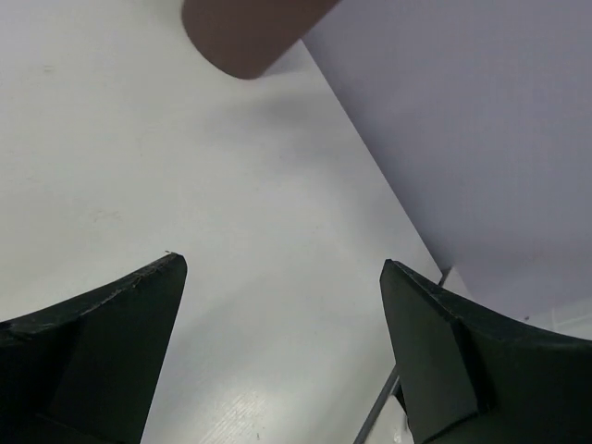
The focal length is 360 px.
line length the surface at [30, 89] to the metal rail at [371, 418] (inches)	22
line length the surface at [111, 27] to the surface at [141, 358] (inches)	19
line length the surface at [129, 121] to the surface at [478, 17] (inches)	23
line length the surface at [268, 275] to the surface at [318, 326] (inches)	4
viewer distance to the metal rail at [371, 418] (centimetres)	49
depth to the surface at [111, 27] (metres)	0.45
